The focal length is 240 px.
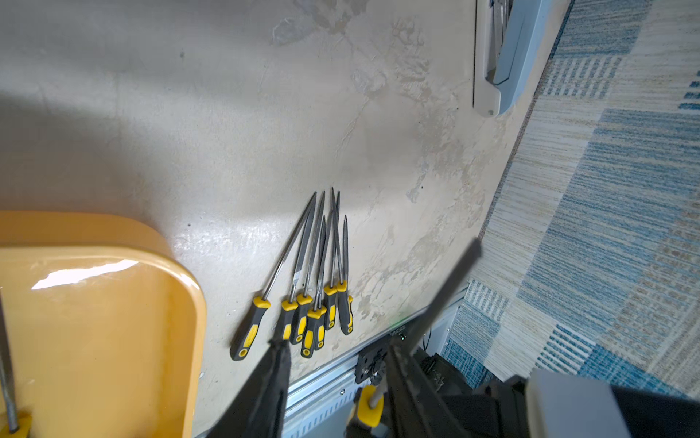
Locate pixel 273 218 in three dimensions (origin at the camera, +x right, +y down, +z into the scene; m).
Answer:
(-0.063, 0.004, 0.225)

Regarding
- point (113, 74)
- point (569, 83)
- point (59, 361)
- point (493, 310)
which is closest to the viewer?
point (113, 74)

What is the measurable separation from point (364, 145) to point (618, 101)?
0.56 meters

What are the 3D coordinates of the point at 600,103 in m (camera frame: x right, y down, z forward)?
(0.514, -0.205, 0.483)

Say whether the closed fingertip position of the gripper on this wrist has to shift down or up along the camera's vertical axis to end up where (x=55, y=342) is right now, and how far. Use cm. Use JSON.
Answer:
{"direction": "down", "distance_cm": 2.7}

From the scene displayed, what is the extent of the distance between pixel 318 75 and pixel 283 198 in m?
0.10

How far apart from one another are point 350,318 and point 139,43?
334 mm

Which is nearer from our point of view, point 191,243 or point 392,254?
point 191,243

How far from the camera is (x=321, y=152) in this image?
231mm

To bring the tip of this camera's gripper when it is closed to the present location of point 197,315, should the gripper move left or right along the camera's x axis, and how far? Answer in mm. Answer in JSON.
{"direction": "left", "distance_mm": 82}

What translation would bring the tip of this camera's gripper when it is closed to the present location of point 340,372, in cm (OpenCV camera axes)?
(-0.2, 19.7, 31.3)

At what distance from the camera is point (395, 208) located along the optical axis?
34.1cm

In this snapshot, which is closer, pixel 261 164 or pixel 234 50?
pixel 234 50

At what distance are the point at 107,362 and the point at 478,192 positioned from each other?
1.910ft

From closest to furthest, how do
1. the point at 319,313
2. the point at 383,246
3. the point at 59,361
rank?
the point at 59,361 → the point at 319,313 → the point at 383,246

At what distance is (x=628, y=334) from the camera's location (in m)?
0.47

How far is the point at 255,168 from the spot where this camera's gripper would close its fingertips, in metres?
0.15

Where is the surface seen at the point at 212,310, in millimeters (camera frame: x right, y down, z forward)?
(-116, 82, 221)

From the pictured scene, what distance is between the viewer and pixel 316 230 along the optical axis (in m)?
0.26

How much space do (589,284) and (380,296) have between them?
467mm

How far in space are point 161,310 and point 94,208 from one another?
8.1cm

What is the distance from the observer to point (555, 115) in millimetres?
534

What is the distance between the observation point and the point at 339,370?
405 mm

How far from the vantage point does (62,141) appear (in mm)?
131

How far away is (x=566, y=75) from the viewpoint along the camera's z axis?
0.51m

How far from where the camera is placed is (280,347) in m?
0.09

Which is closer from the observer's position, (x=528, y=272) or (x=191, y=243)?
(x=191, y=243)
